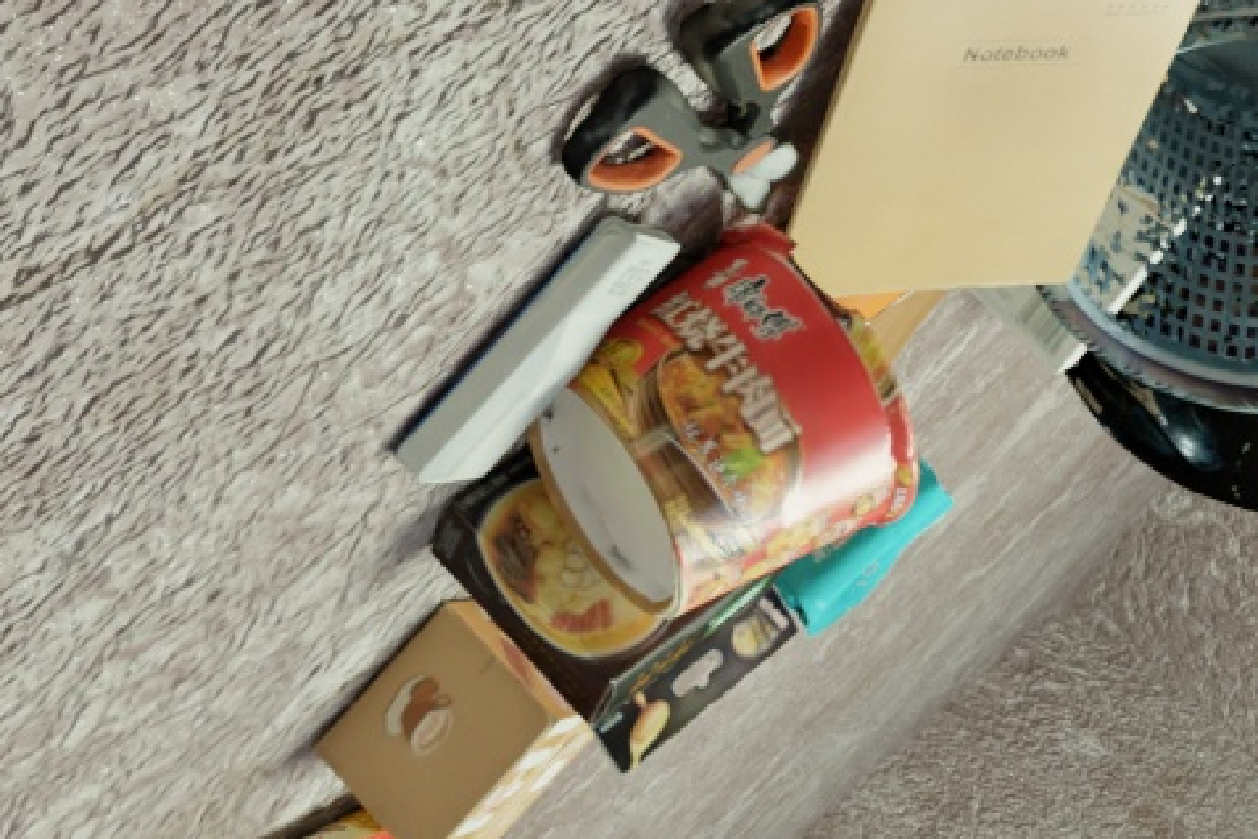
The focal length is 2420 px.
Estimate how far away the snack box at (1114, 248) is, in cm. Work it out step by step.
Opposite edges: (1153, 192), (1022, 335)
Physical size ≈ 11.0 cm
Size in the image = √((1153 − 1022)² + (335 − 192)²) = 194 px
Depth = focal length × physical size ÷ size in the image = 2420 × 11.0 ÷ 194 = 137.2 cm
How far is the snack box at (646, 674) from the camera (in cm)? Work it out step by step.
Opposite edges: (508, 457), (719, 701)
Physical size ≈ 13.6 cm
Size in the image = √((719 − 508)² + (701 − 457)²) = 323 px
Depth = focal length × physical size ÷ size in the image = 2420 × 13.6 ÷ 323 = 101.9 cm
